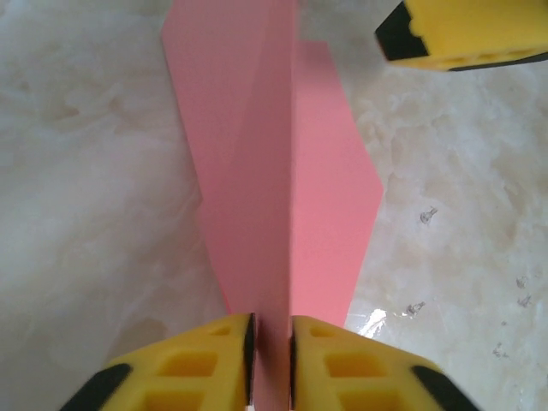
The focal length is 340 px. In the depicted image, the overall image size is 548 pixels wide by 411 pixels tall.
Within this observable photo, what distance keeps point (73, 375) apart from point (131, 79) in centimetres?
12.5

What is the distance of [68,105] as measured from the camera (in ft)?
0.470

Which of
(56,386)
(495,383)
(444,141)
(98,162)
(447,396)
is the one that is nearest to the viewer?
(447,396)

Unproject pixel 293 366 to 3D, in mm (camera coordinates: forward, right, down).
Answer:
(80, 6, 37)

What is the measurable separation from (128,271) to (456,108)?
22.6 cm

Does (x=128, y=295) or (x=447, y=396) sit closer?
(x=447, y=396)

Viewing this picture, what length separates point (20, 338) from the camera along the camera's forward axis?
113 mm

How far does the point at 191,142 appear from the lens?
15.5 cm

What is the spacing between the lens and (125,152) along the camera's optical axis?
0.145 meters

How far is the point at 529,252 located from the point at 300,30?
19.6 cm

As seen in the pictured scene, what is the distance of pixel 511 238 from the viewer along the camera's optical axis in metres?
0.204

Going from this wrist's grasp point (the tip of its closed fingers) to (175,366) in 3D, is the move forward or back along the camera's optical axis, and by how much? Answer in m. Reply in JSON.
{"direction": "back", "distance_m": 0.022}

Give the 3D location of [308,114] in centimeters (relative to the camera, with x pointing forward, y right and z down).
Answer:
(18.3, 2.2, -5.1)

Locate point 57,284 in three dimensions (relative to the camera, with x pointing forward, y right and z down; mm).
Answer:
(122, -77, 28)

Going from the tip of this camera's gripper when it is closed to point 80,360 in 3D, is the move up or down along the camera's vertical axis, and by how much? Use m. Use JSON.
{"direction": "down", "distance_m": 0.019}

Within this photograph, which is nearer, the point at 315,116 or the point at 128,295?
the point at 128,295

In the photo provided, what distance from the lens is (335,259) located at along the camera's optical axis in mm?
160

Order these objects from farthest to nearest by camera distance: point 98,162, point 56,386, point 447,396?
point 98,162 > point 56,386 > point 447,396

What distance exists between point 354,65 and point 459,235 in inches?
4.70

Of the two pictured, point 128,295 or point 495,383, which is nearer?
point 128,295

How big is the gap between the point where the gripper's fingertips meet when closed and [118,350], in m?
0.064

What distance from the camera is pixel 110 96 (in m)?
0.151

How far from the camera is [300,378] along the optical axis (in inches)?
2.63

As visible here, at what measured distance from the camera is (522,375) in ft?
0.574

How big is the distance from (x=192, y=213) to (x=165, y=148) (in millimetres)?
33

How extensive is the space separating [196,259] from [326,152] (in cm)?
8.7

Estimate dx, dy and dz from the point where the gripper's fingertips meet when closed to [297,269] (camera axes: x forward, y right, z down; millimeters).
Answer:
(59, 12, -7)
